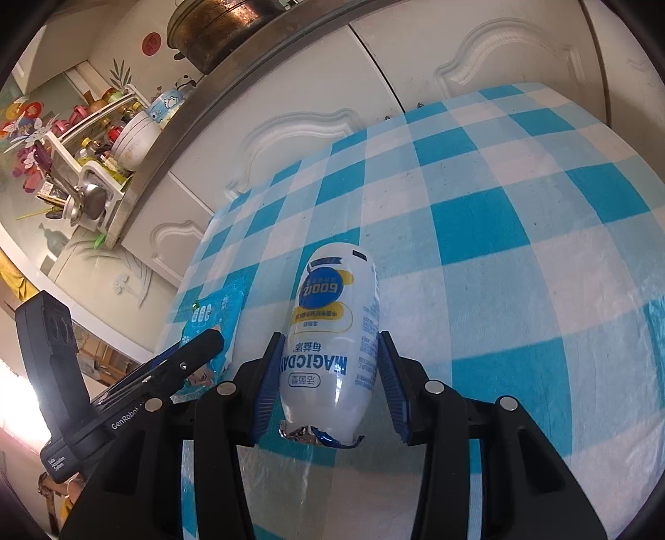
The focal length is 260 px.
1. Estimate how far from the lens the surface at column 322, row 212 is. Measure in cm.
24.2 cm
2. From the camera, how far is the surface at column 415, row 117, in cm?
26.9 cm
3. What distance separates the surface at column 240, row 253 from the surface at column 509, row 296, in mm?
277 mm
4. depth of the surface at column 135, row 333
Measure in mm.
639 mm
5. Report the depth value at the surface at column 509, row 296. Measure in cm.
10.6 cm
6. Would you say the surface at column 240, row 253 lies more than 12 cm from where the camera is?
yes
